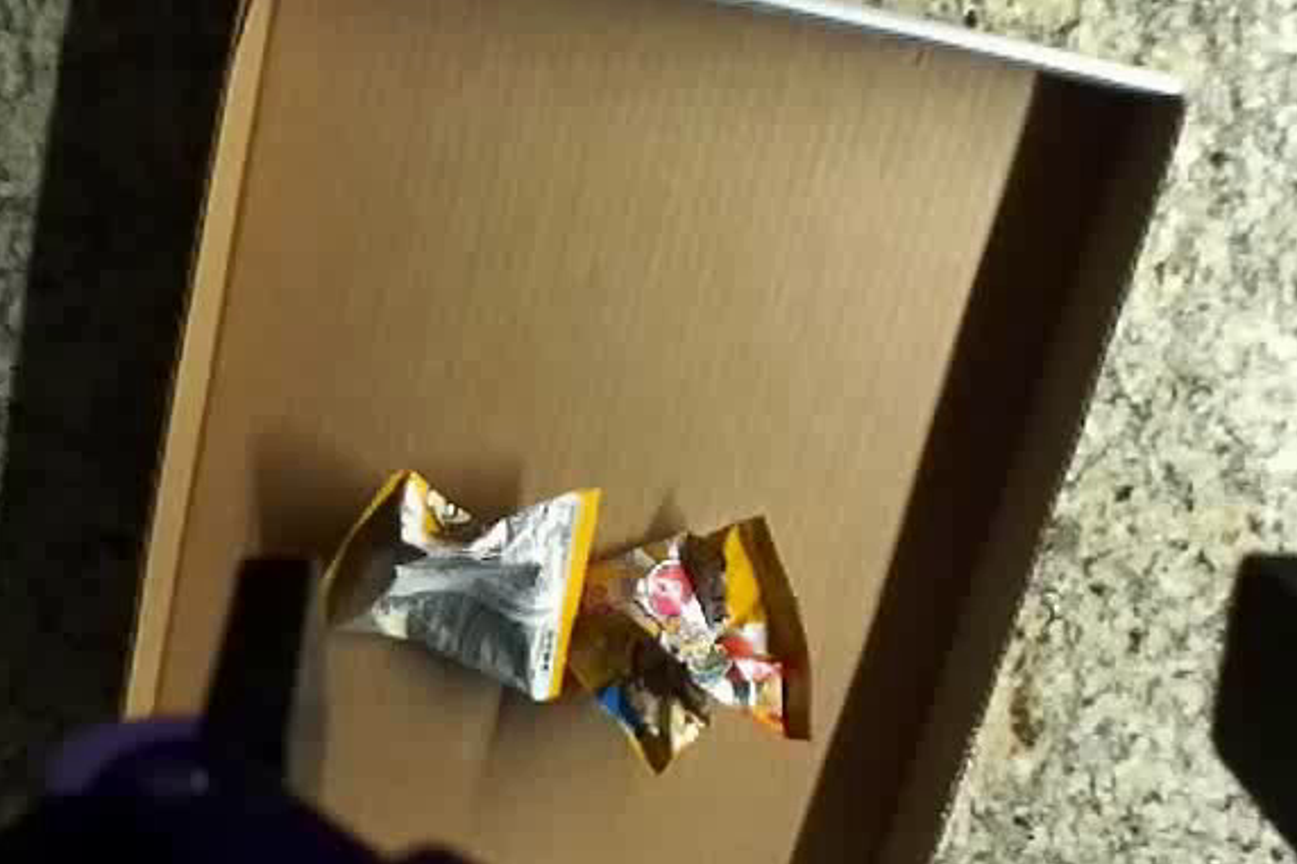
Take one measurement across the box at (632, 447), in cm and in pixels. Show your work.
Physical size ~ 34.1 cm
Opposite edges: (181, 345), (1034, 538)
Size in pixels = sqrt((1034 - 181)**2 + (538 - 345)**2) = 875 px
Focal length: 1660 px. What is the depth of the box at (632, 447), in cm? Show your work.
Distance = focal length * physical size / size in pixels = 1660 * 34.1 / 875 = 64.7 cm
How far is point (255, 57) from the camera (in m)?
0.59
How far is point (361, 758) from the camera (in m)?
0.69
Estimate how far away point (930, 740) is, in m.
0.69
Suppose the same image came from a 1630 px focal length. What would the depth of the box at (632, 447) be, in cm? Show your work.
Distance = focal length * physical size / size in pixels = 1630 * 34.1 / 875 = 63.5 cm
